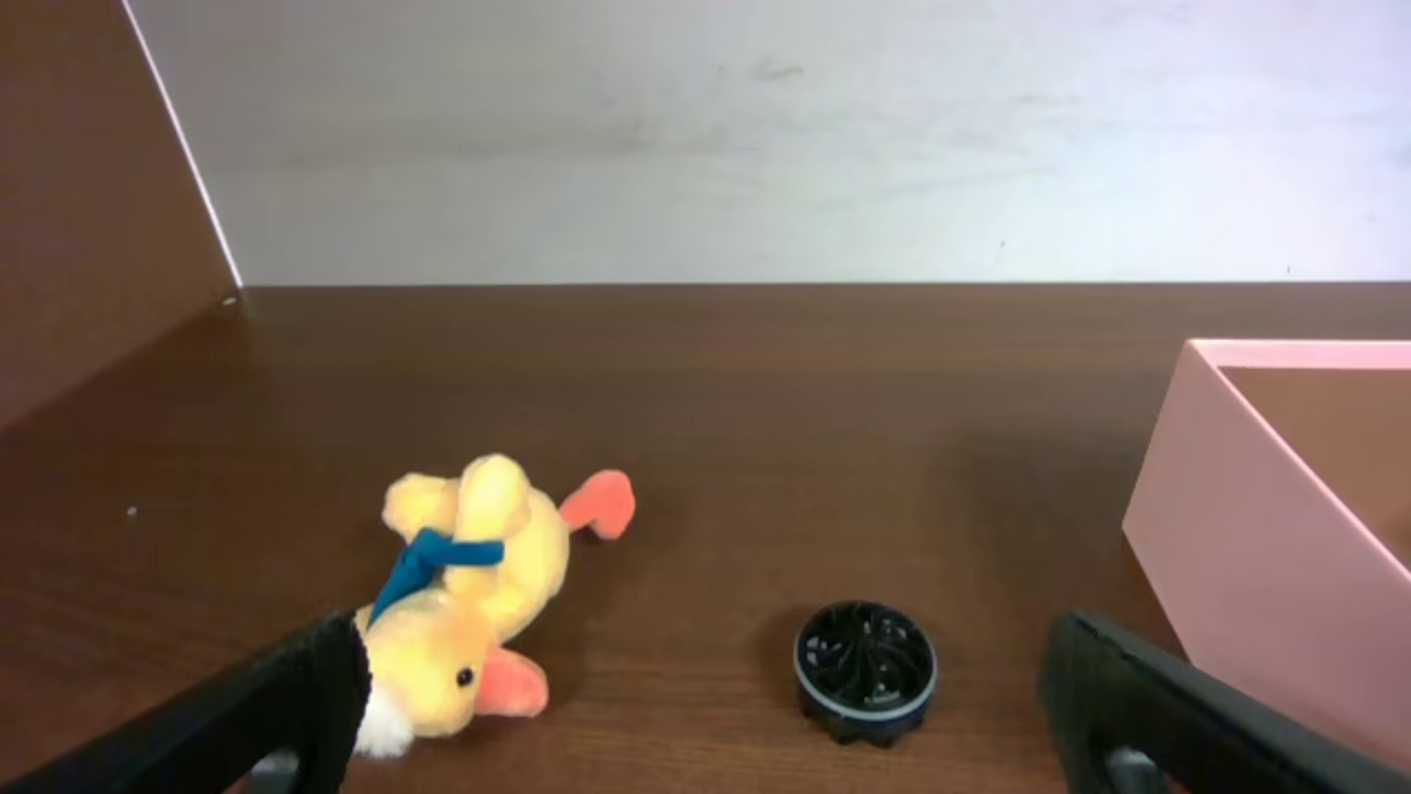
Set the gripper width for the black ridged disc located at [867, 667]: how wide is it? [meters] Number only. 0.051
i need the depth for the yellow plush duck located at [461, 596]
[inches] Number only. 10.6
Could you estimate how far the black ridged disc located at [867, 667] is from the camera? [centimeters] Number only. 26.2
